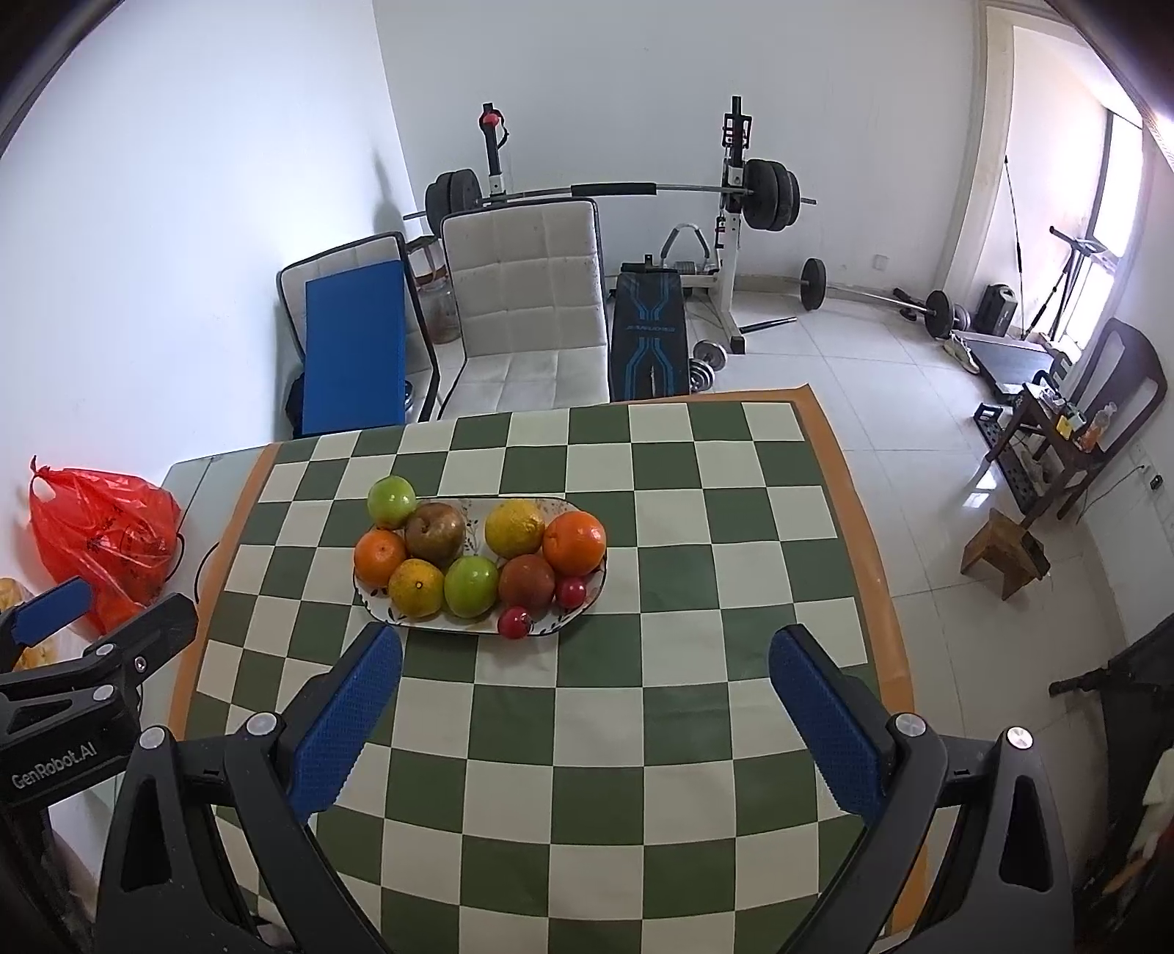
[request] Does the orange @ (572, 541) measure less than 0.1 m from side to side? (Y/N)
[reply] Y
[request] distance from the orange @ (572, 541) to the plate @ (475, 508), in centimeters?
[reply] Approximately 14.1 cm.
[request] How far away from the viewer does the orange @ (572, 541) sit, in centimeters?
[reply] The orange @ (572, 541) sits about 42.0 cm away.
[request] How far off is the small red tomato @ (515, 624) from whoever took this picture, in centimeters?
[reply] Its depth is about 38.4 cm.
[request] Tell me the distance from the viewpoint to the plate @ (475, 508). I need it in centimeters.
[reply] I'd say 50.0 cm.
